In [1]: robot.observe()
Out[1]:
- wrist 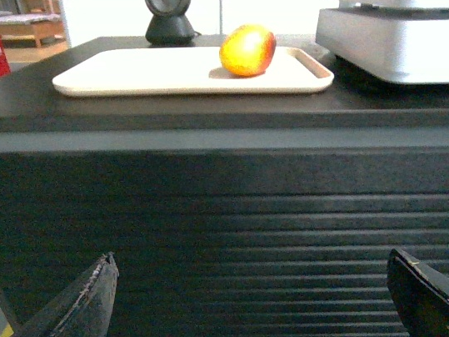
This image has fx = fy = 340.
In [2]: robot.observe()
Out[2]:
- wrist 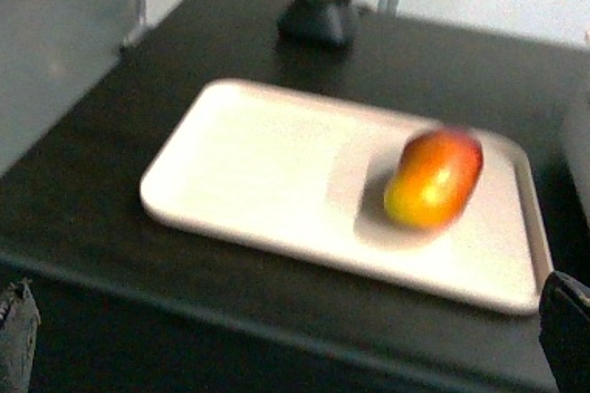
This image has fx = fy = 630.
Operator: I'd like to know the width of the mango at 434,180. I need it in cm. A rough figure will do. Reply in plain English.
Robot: My estimate is 6 cm.
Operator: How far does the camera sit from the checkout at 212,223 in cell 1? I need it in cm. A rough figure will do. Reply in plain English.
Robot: I'd say 35 cm.
